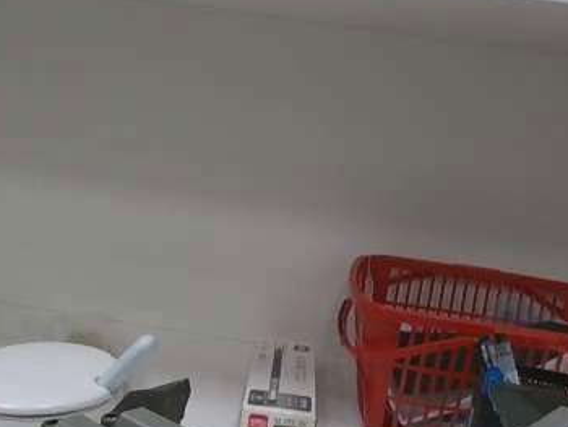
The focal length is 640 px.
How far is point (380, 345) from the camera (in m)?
0.475
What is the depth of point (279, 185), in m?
0.623
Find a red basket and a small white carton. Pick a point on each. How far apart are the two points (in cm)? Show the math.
Red basket: at (546, 338), depth ≈ 44.2 cm
Small white carton: at (279, 390), depth ≈ 51.3 cm
Offset across the image ≈ 19.6 cm
Depth offset = 51.3 − 44.2 = 7.1 cm
Straight-line distance = √(offset across the image² + depth offset²) = √(19.6² + 7.1²) = 20.8 cm
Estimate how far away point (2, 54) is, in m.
0.614
